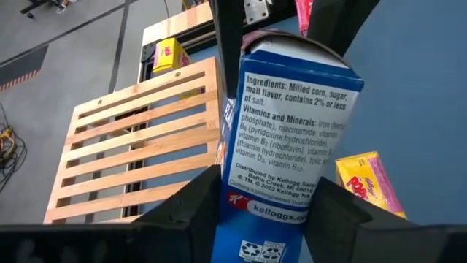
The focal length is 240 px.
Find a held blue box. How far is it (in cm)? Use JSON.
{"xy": [292, 131], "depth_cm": 7.0}
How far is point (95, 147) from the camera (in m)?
0.323
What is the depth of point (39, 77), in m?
2.713
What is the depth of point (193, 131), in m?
0.274
